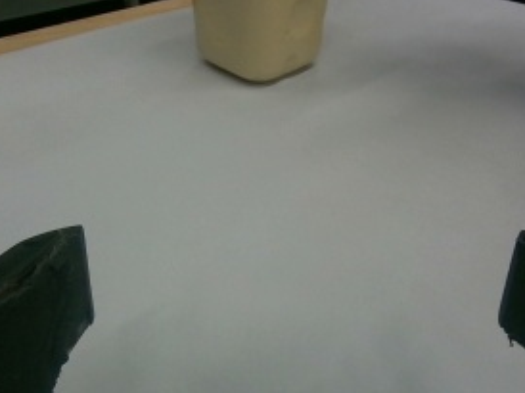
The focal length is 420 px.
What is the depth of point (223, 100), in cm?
30.5
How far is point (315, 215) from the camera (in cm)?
22.0
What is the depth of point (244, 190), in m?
0.233
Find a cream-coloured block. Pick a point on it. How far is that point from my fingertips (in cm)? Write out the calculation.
Where the fingertips would meet: pixel (292, 256), depth ≈ 11.4 cm
Cream-coloured block: pixel (257, 33), depth ≈ 29.0 cm
Ahead = object depth - fingertip depth = 29.0 - 11.4 = 17.6 cm
Right of the fingertips ≈ -0.9 cm
Down from the fingertips ≈ -14.4 cm
Total distance = sqrt(ahead^2 + right^2 + down^2) = sqrt(17.6^2 + (-0.9)^2 + (-14.4)^2) = 22.8 cm
